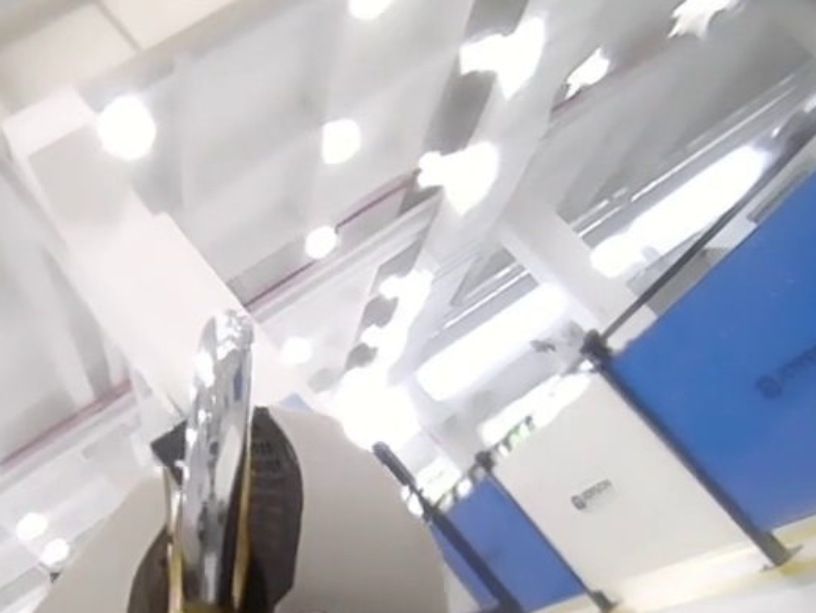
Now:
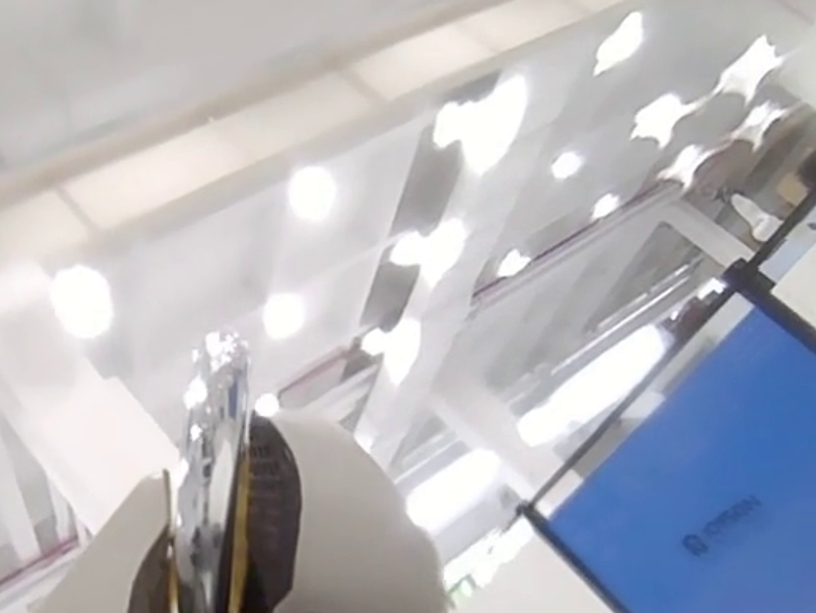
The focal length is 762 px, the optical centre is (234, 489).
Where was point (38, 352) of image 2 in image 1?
[82, 189]
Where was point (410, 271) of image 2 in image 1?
[483, 81]
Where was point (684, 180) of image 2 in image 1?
out of view
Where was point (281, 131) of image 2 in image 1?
out of view
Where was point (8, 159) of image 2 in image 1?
out of view
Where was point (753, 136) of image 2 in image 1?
out of view
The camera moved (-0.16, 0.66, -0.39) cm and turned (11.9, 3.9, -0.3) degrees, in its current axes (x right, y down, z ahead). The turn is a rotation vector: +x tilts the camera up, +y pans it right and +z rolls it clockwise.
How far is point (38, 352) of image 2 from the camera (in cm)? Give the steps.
In image 1: (82, 189)
Lens distortion: small
Without the rotation = (82, 189) rotated by (-11.9, -3.9, 0.3) degrees = (39, 356)
Shift in y = 356 - 352 = 4 px, too small to triangulate
Estimated depth ≈ 305.2 cm
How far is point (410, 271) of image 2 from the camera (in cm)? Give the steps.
In image 1: (483, 81)
Lens distortion: too large to triangulate
Estimated depth ≈ 513.3 cm
